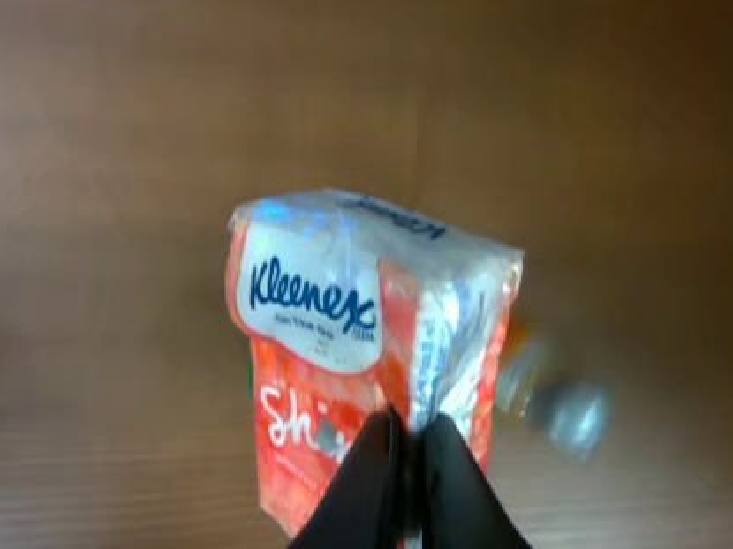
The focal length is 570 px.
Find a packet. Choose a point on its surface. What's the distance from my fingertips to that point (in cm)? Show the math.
Where the fingertips would meet: at (409, 440), depth ≈ 9.5 cm
Packet: at (371, 292), depth ≈ 9.7 cm
Ahead = object depth - fingertip depth = 9.7 - 9.5 = 0.2 cm
Right of the fingertips ≈ -0.6 cm
Down from the fingertips ≈ -2.4 cm
Straight-line distance = √(ahead² + right² + down²) = √(0.2² + (-0.6)² + (-2.4)²) = 2.5 cm
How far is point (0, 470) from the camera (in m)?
0.34
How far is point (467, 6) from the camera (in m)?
0.39
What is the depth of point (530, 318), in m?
0.42
